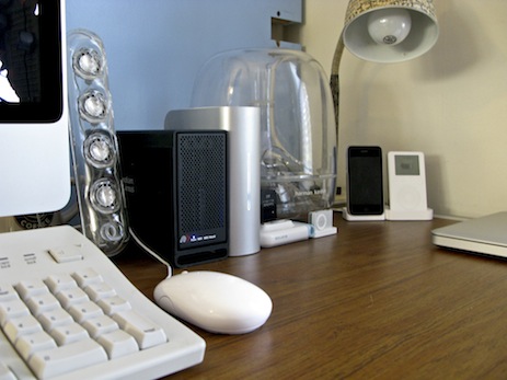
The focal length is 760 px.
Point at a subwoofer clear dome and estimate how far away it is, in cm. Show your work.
Pixel: (281, 119)
Opposite edges: (242, 52), (327, 207)
Span in pixels = √((327 - 242)² + (207 - 52)²) = 177 px
True span ≈ 23.4 cm
Depth = focal length · true span / span in pixels = 760 · 23.4 / 177 = 100.5 cm
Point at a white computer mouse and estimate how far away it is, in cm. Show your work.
Pixel: (215, 301)
Opposite edges: (154, 289), (271, 312)
Span in pixels = √((271 - 154)² + (312 - 289)²) = 119 px
True span ≈ 9.7 cm
Depth = focal length · true span / span in pixels = 760 · 9.7 / 119 = 61.9 cm
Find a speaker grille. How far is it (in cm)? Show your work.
Pixel: (202, 182)
Opposite edges: (202, 133), (202, 231)
Span in pixels = 231 - 133 = 98 px
True span ≈ 10.1 cm
Depth = focal length · true span / span in pixels = 760 · 10.1 / 98 = 78.3 cm
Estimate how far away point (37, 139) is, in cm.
68.0
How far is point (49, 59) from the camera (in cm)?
68.9
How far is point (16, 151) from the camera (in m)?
0.671
